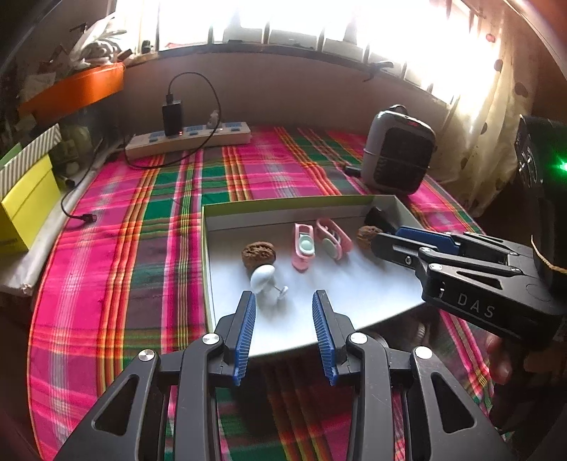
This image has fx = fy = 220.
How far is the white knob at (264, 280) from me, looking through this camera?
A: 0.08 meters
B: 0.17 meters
B
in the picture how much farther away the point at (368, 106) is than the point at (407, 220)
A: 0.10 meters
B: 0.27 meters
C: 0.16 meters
B
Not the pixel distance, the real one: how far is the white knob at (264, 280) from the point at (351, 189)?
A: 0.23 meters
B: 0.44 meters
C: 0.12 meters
A
